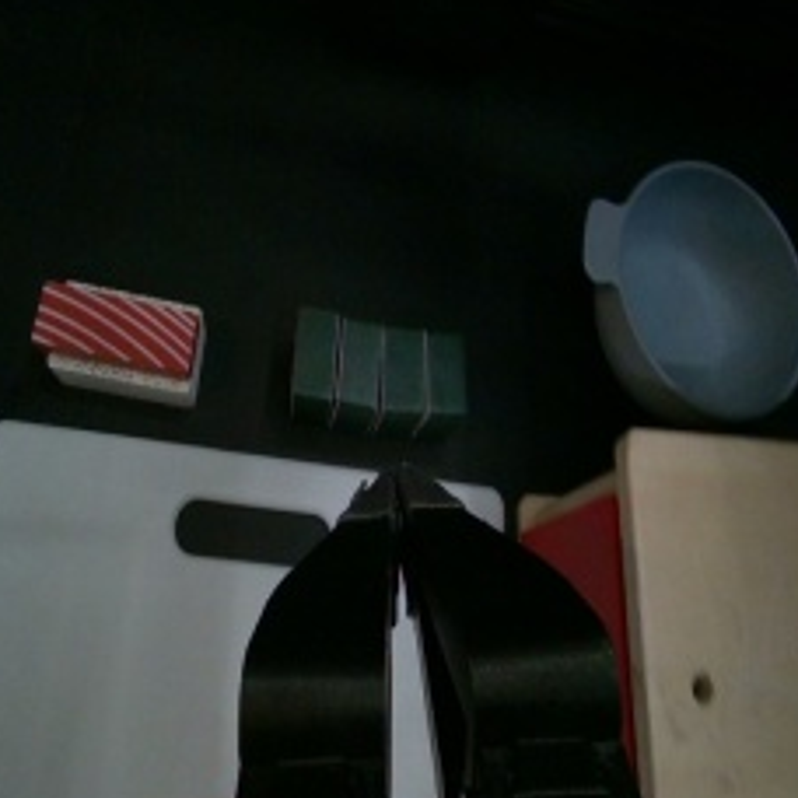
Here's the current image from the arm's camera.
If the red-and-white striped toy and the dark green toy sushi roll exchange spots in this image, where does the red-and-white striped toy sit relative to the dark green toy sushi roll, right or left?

Right.

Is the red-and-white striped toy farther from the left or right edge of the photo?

Right.

